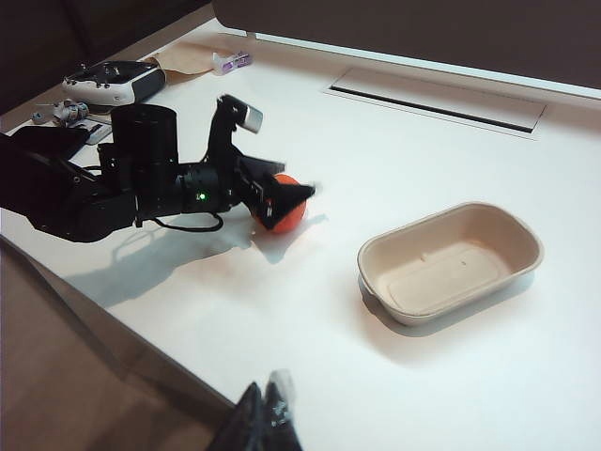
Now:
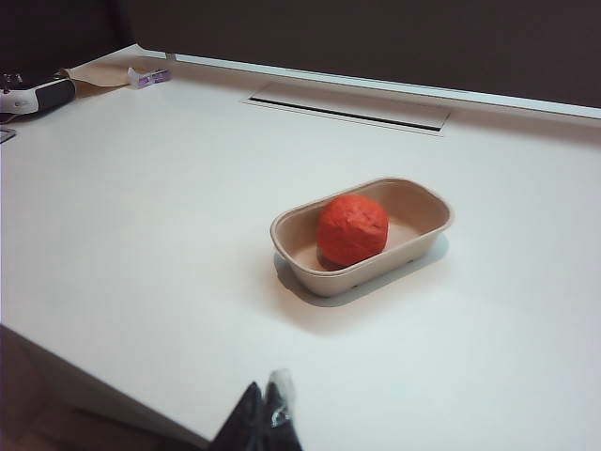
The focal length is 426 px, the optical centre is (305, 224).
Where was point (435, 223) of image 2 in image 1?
[523, 255]
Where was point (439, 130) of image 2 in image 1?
[530, 131]
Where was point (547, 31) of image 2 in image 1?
out of view
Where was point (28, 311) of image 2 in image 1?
[149, 317]
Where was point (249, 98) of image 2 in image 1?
[330, 87]
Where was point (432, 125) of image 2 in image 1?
[523, 125]
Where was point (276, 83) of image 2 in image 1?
[357, 67]
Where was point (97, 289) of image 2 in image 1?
[203, 300]
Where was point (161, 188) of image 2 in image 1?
hidden
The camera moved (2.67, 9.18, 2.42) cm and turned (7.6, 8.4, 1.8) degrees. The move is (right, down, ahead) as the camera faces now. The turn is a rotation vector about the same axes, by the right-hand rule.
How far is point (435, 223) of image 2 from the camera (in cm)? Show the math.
Same point in image 1: (523, 255)
Lens distortion: small
Corrected for the turn = (523, 255) rotated by (-7.6, -8.4, -1.8) degrees = (454, 303)
Shift in y = 303 − 223 = 80 px
Pixels from centre = 303 − 224 = 79 px
Depth = (focal length × move down − pixels from centre × move ahead) / shift = (426 × 9.18 − 79 × 2.42) / 80 = (3910.68 − 191.18) / 80 = 3719.5 / 80 = 46.5 cm
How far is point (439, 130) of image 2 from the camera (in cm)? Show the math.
Same point in image 1: (530, 131)
Lens distortion: small
Corrected for the turn = (530, 131) rotated by (-7.6, -8.4, -1.8) degrees = (450, 187)
Shift in y = 187 − 130 = 57 px
Pixels from centre = 187 − 224 = -37 px
Depth = (focal length × move down − pixels from centre × move ahead) / shift = (426 × 9.18 − (-37) × 2.42) / 57 = (3910.68 − (-89.54)) / 57 = 4000.22 / 57 = 70.2 cm
